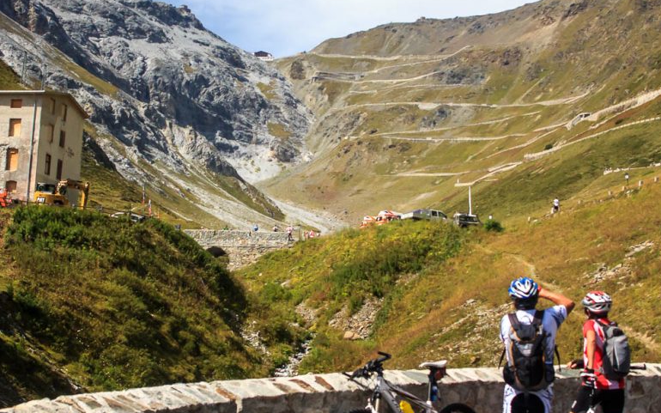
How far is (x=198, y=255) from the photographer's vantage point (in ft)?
130

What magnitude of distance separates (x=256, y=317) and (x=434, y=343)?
9.77m

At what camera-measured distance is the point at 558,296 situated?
8.35m

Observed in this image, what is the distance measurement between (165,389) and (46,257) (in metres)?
23.8

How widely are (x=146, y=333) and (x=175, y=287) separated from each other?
7.30 meters

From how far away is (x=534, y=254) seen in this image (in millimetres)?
41209

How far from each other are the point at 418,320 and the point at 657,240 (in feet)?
37.7

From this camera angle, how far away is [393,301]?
139ft

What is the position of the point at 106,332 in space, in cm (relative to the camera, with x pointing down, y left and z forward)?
(413, 735, 2473)

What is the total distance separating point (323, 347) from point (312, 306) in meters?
8.64

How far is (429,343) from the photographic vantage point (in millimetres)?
32578

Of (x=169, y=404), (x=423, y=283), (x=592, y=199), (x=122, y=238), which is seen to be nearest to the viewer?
(x=169, y=404)

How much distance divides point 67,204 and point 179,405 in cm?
4157

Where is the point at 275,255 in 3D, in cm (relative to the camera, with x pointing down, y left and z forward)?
(400, 446, 6240)

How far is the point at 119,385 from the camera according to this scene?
22.4 m

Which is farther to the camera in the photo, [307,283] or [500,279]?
[307,283]

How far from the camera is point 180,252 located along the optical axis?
38354 mm

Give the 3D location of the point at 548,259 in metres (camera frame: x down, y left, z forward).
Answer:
(2.70, -10.95, 39.08)

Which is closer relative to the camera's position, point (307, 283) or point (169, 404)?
point (169, 404)

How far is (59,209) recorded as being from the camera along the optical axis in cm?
3425

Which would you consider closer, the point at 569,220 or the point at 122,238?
the point at 122,238

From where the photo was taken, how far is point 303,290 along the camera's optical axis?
48553 mm

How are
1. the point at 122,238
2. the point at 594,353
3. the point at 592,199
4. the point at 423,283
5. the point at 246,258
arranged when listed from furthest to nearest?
the point at 246,258, the point at 592,199, the point at 423,283, the point at 122,238, the point at 594,353
